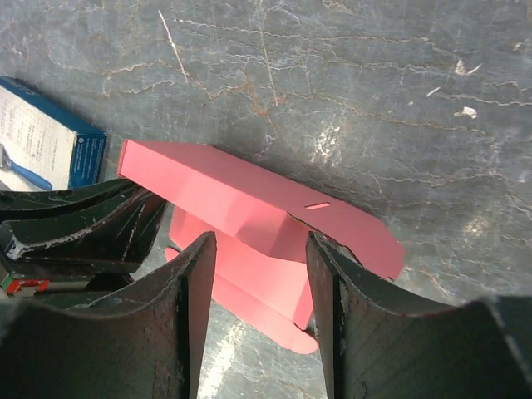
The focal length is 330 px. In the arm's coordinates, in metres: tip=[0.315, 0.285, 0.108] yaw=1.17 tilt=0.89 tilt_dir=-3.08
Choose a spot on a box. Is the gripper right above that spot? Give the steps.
Box: pixel (51, 149)
Going straight down, the gripper lands at: (264, 237)
Gap right in the image: about -0.275 m
Gap up in the image: about 0.051 m
Image right, in the arm's axes = (cos(yaw), sin(yaw)) = (cos(1.17), sin(1.17)) = (0.390, 0.921)
Image up, in the arm's axes = (-sin(yaw), cos(yaw)) = (-0.921, 0.390)
Move = gap right * image right + gap up * image up = -0.275 * (0.390, 0.921) + 0.051 * (-0.921, 0.390) = (-0.154, -0.233) m
New position = tip + move = (0.315, 0.285) + (-0.154, -0.233) = (0.161, 0.052) m
Length of the move = sqrt((-0.154)^2 + (-0.233)^2) = 0.279 m
Lined up (within 0.02 m)? 0.279 >= 0.02, so no
